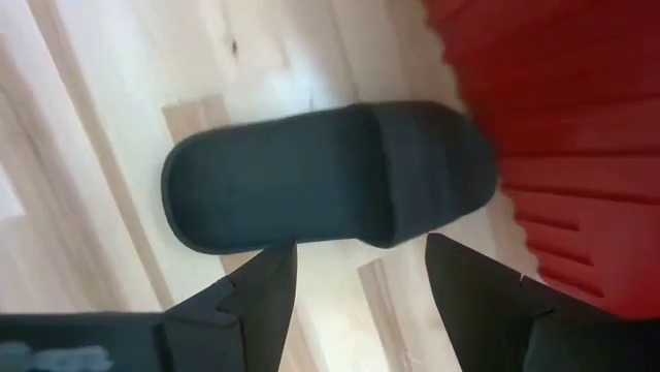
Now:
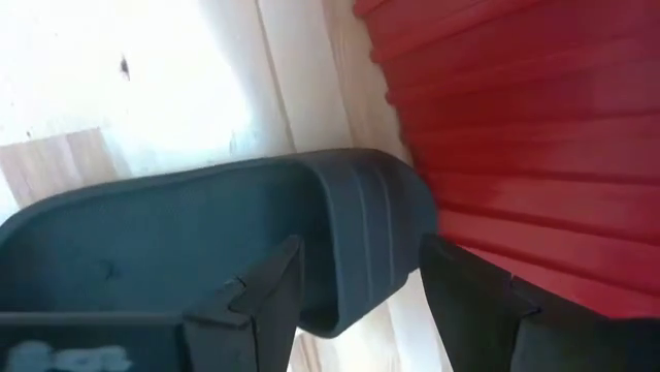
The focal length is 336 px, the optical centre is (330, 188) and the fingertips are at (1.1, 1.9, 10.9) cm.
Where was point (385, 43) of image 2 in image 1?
[436, 8]
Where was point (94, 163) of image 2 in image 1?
[217, 115]
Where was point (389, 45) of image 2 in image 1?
[440, 9]
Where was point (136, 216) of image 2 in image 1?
[245, 147]
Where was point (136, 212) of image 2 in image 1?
[245, 144]
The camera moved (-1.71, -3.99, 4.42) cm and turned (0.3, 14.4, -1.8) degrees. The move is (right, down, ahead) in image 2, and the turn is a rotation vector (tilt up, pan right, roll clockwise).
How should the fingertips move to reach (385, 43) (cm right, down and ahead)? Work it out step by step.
Match in image 1: (436, 8)
Lens distortion: small
Without the rotation = (436, 8) rotated by (-0.3, -14.4, 1.8) degrees = (353, 21)
Parallax in x = 353 - 385 = -32 px
Pixels from centre = 353 - 330 = 23 px
Depth = (focal length × move right - pixels from centre × move ahead) / parallax = (336 × (-1.71) - 23 × 4.42) / (-32) = (-574.56 - 101.66) / (-32) = -676.22 / (-32) = 21.1 cm
Right of the camera = (x - centre x) × depth / focal length = (385 - 330) × 21.1 / 336 = 3.5 cm
Down from the camera = (y - centre y) × depth / focal length = (43 - 188) × 21.1 / 336 = -9.1 cm
From the fingertips = (right, down, depth) - fingertips = (3.5, -9.1, 21.1) - (1.1, 1.9, 10.9) = (2.4, -11.0, 10.2) cm
Between the fingers? no
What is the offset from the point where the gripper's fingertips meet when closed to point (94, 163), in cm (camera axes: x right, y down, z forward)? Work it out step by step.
Match in image 1: (217, 115)
Lens distortion: small
Without the rotation = (217, 115) rotated by (-0.3, -14.4, 1.8) degrees = (115, 102)
Parallax in y = 102 - 163 = -61 px
Pixels from centre = 102 - 188 = -86 px
Depth = (focal length × move down - pixels from centre × move ahead) / parallax = (336 × (-3.99) - (-86) × 4.42) / (-61) = (-1340.64 - (-380.12)) / (-61) = -960.52 / (-61) = 15.7 cm
Right of the camera ≈ -11.2 cm
Down from the camera ≈ -1.1 cm
From the fingertips = (right, down, depth) - fingertips = (-11.2, -1.1, 15.7) - (1.1, 1.9, 10.9) = (-12.3, -3.0, 4.8) cm
Between the fingers? no
